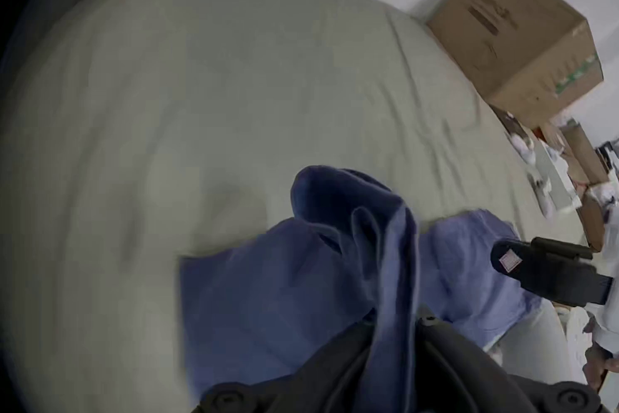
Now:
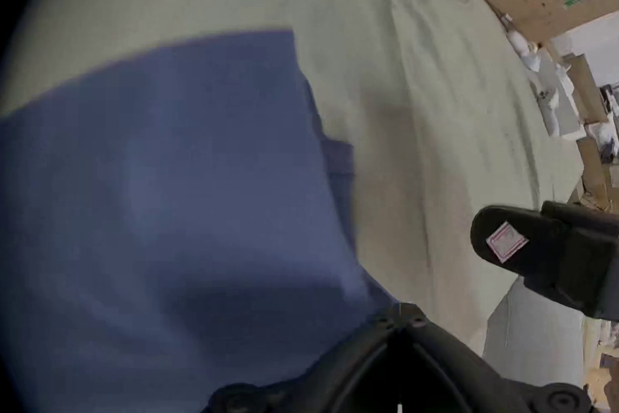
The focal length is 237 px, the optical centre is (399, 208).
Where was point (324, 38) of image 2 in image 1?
[416, 197]
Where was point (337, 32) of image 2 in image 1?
[420, 192]
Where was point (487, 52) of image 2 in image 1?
[493, 169]
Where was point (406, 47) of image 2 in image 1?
[449, 191]
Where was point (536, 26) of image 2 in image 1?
[534, 115]
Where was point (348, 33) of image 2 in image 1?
[425, 191]
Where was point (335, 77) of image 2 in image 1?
[425, 220]
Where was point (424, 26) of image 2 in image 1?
[456, 169]
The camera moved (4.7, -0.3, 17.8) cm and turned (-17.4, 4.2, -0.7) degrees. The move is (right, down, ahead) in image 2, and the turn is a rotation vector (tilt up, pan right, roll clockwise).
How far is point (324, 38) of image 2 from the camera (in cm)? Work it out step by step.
Same point in image 1: (416, 197)
Lens distortion: too large to triangulate
Estimated depth ≈ 11.6 cm
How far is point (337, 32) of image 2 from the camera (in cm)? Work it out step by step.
Same point in image 1: (420, 192)
Lens distortion: too large to triangulate
Estimated depth ≈ 12.3 cm
